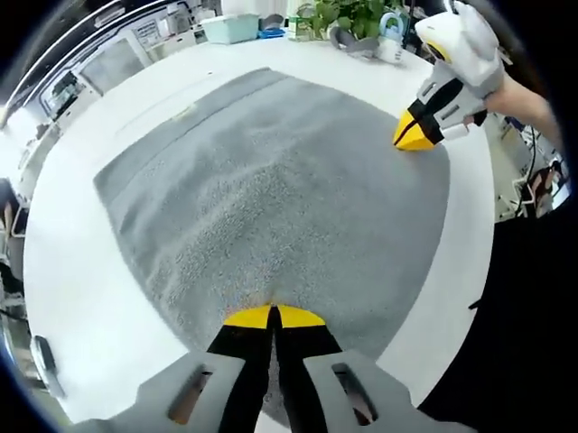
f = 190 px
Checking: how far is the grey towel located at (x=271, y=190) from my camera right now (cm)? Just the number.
15.5
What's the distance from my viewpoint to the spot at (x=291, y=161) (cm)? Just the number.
16.9
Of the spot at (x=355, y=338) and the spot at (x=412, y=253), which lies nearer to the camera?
spot at (x=355, y=338)
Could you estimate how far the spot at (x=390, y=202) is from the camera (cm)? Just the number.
15.2
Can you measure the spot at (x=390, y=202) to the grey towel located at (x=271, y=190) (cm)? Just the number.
10.7
